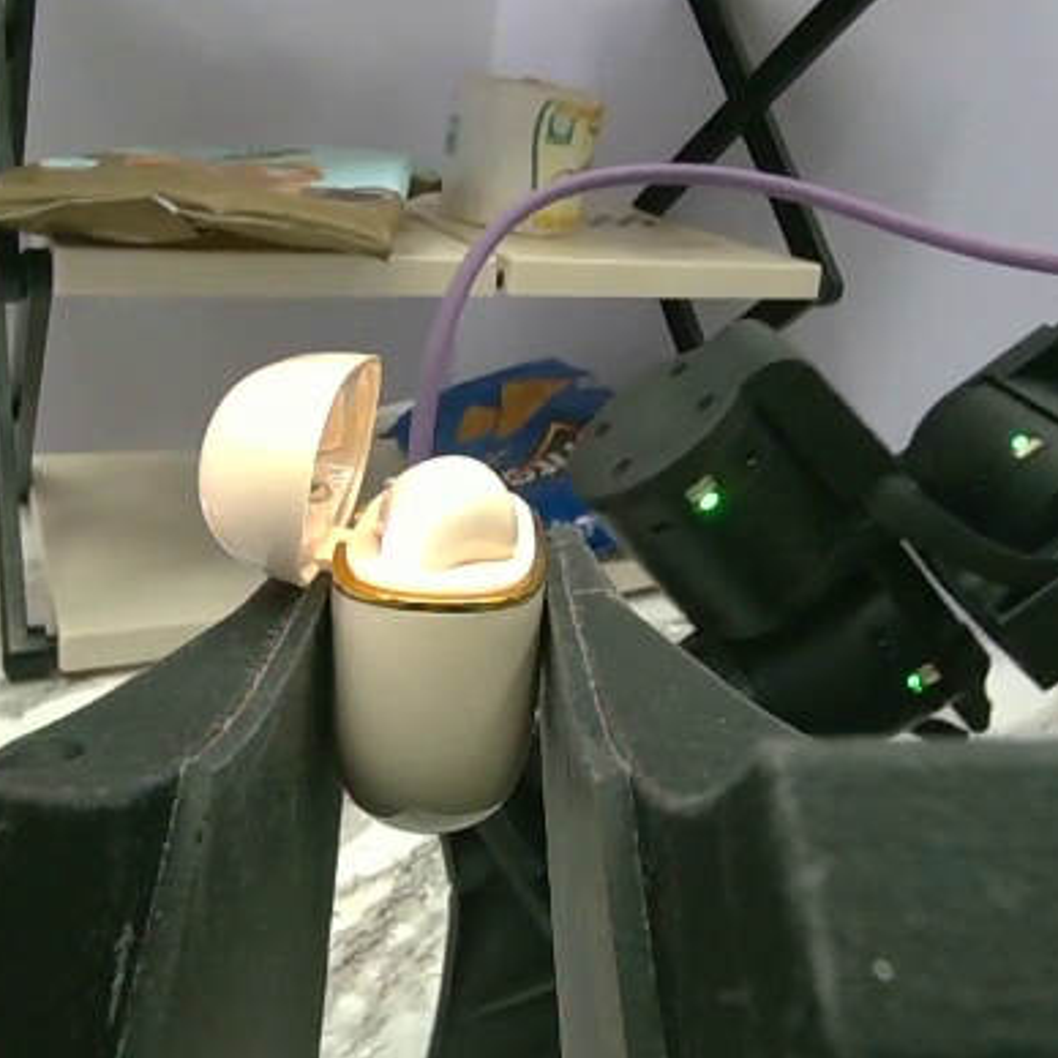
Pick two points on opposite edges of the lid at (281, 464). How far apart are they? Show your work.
True span ≈ 2.3 cm
Edge pixels: (257, 569), (307, 357)
Span in the image = √((307 - 257)² + (569 - 357)²) = 218 px
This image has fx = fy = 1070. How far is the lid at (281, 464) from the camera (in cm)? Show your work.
Distance from the camera = focal length · true span / span in the image = 1070 · 2.3 / 218 = 11.3 cm
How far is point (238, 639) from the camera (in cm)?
9.7
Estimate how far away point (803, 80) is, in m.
0.801
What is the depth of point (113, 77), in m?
0.720
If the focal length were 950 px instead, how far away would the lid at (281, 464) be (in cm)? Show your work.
Distance from the camera = focal length · true span / span in the image = 950 · 2.3 / 218 = 10.0 cm
